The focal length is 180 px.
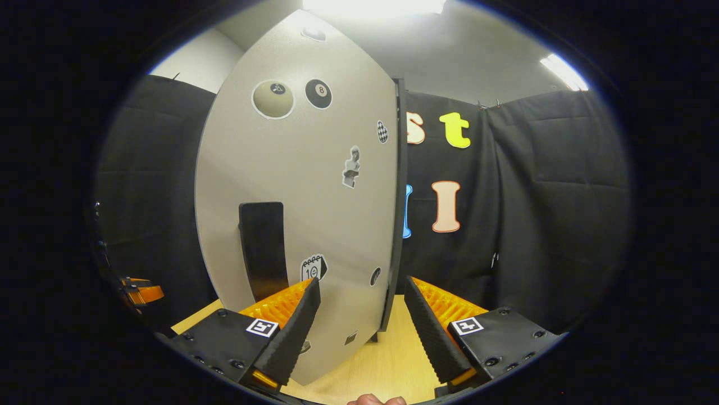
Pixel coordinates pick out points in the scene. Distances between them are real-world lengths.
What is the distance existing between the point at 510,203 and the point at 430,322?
3.139 ft

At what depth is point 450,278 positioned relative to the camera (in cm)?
84.1

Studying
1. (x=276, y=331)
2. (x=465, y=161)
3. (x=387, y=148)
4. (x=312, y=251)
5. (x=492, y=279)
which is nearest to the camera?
(x=276, y=331)

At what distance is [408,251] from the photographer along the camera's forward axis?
0.862m

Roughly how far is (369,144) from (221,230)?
0.242 metres

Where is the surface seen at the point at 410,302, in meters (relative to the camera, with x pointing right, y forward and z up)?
(0.040, 0.120, -0.086)

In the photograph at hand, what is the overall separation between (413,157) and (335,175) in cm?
79.7

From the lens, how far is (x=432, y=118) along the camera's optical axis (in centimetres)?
91.7

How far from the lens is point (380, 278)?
34.7 cm

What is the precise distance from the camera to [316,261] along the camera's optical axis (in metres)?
0.193

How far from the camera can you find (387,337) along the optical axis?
0.480m

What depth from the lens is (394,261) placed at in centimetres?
37.9

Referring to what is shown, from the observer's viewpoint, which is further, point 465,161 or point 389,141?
point 465,161

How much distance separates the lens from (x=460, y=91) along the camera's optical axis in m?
0.943

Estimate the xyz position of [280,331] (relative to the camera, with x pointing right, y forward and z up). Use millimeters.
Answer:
(-42, 65, -73)

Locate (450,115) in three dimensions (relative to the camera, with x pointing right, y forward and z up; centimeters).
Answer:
(58.9, 91.9, 68.0)

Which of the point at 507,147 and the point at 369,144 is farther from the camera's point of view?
the point at 507,147

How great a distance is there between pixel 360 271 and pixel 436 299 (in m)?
0.192

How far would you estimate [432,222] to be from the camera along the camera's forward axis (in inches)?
34.24

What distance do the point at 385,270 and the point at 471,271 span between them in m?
0.753

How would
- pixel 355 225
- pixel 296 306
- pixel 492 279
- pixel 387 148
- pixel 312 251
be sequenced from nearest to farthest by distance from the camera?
1. pixel 296 306
2. pixel 312 251
3. pixel 355 225
4. pixel 387 148
5. pixel 492 279

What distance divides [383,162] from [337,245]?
0.183m

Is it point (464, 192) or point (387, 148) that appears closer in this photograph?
point (387, 148)
